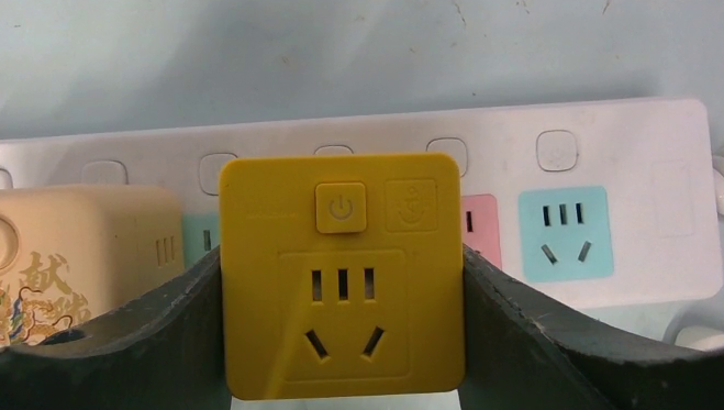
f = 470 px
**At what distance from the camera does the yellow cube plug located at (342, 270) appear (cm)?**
Approx. 11.1 cm.

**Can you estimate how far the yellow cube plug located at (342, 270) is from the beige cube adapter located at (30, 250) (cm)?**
Approx. 7.4 cm.

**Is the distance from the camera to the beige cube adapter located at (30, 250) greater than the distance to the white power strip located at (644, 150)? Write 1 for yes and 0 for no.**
0

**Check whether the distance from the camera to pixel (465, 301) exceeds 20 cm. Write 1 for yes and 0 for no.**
0

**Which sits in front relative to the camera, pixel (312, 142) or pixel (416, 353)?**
Pixel (416, 353).

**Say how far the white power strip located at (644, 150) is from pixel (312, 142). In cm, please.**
Approx. 12.5 cm.

